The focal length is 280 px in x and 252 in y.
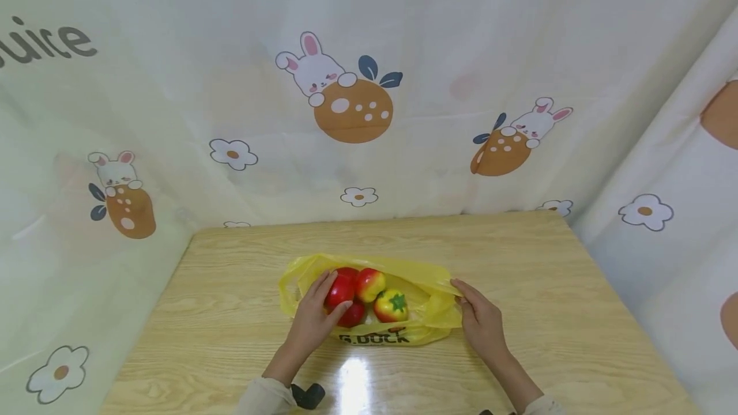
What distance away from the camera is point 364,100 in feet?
1.524

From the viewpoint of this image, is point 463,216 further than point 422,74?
Yes

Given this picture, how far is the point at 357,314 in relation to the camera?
22.39 inches

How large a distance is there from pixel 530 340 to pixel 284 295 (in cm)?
46.9

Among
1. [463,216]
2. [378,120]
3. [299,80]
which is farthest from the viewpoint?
[463,216]

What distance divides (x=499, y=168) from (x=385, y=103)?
346 mm

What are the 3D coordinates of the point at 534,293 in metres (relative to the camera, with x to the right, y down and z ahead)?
(0.360, 0.193, 0.575)

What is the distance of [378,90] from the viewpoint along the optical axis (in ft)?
1.481

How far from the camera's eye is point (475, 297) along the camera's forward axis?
472 mm

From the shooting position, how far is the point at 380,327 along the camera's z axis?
53.1 centimetres

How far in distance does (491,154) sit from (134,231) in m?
0.784

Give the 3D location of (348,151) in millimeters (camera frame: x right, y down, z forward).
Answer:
(-17, -125, 564)

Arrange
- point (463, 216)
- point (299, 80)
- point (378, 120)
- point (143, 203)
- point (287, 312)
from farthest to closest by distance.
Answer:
1. point (463, 216)
2. point (143, 203)
3. point (287, 312)
4. point (378, 120)
5. point (299, 80)

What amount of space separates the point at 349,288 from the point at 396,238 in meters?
0.264

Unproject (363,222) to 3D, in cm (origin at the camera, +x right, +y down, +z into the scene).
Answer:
(2.0, 4.7, 82.5)

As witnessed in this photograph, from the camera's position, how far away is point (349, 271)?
22.64 inches

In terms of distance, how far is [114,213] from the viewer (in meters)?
0.572

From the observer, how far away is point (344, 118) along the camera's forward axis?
1.625 feet

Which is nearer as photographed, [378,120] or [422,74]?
[422,74]

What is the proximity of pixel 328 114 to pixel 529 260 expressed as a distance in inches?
22.01

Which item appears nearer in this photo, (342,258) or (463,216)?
(342,258)

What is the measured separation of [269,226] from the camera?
824 mm

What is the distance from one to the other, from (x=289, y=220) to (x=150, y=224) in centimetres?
31.9
